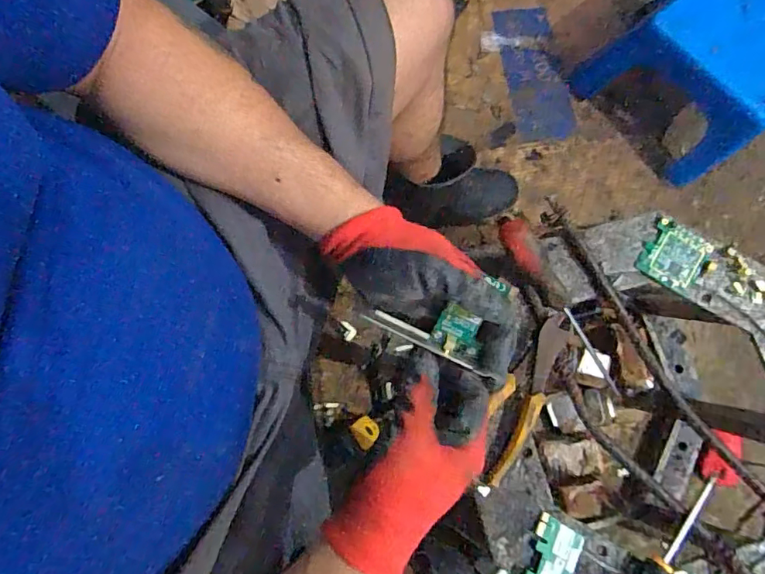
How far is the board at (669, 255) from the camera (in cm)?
52.0
